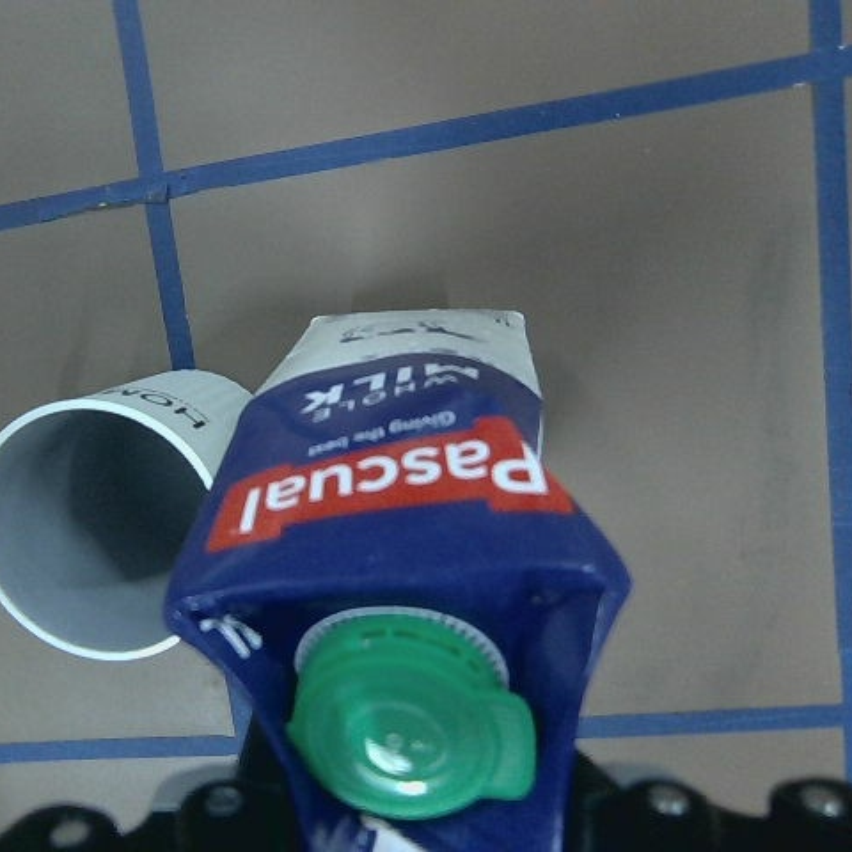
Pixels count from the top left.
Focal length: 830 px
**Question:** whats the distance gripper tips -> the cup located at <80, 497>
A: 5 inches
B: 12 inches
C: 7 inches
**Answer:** C

